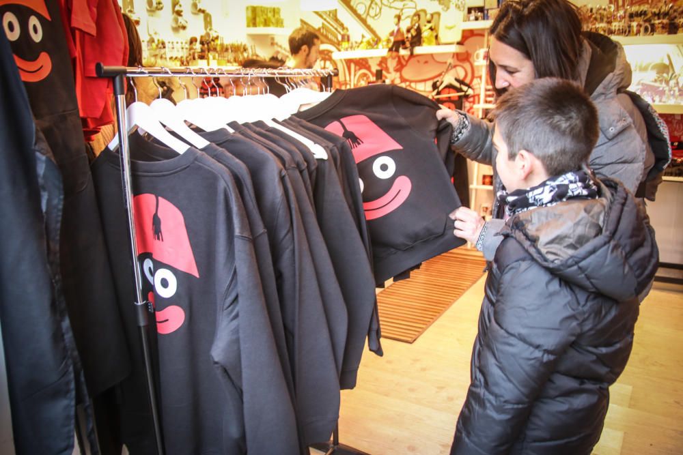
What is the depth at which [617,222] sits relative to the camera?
1.25 meters

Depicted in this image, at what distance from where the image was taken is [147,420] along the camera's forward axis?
1.48m

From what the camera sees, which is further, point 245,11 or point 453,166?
point 245,11

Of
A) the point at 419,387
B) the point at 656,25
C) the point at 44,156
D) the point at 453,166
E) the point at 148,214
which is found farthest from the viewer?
the point at 656,25

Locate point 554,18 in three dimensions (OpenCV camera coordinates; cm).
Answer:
(63, -62, 161)

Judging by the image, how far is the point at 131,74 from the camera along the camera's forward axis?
1.21m

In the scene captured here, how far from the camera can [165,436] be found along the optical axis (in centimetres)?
137

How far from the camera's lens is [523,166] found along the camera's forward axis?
53.9 inches

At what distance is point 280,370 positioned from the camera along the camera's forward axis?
1.21 metres

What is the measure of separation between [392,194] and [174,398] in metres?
0.86

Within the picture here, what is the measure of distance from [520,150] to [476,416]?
2.22 feet

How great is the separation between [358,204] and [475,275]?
10.4ft

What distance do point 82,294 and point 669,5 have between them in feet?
14.3

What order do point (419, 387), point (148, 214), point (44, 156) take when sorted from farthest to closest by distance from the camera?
point (419, 387) > point (148, 214) > point (44, 156)

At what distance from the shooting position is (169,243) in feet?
4.19

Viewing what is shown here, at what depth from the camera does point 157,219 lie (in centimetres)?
128

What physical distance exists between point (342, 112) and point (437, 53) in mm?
3862

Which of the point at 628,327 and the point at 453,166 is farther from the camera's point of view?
the point at 453,166

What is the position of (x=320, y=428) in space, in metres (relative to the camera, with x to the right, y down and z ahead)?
(-0.05, 0.53, 1.42)

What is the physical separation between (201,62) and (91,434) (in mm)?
3371

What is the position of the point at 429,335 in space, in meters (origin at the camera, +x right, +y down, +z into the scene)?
(0.55, 0.68, 3.38)

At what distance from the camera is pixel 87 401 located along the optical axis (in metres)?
1.22

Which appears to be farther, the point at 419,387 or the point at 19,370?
the point at 419,387
